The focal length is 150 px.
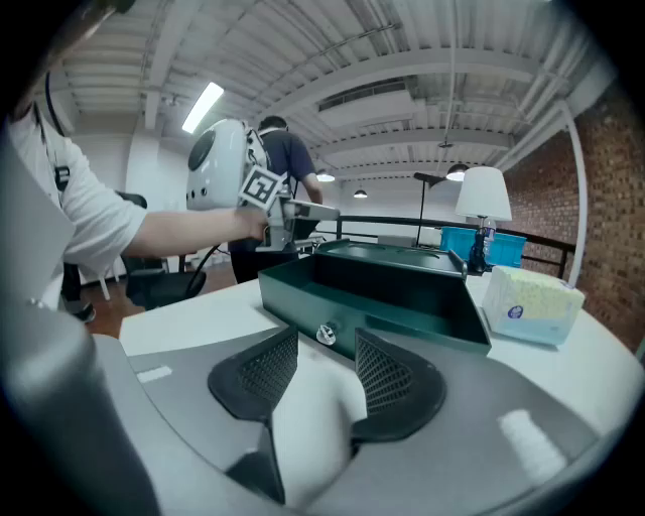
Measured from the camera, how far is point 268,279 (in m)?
0.186

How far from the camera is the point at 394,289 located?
210mm

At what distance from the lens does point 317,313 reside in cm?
14.6

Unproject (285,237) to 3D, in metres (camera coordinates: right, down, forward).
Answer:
(-0.076, -0.037, 0.297)

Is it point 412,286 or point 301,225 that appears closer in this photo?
point 412,286

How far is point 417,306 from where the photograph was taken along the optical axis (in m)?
0.194

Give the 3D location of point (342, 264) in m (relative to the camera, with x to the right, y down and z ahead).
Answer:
(0.031, 0.014, 0.255)

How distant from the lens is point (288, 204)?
271 millimetres

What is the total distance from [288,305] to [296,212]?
181mm

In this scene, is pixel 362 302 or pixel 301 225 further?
pixel 301 225

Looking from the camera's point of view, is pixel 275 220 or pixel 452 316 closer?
pixel 452 316

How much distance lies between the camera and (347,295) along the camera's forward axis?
0.253 meters

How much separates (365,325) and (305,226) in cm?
25.9

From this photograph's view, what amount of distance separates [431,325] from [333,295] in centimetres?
15.6

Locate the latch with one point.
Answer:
[327, 333]

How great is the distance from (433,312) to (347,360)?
0.473 feet

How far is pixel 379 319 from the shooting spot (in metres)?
0.118

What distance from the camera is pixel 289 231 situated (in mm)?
304
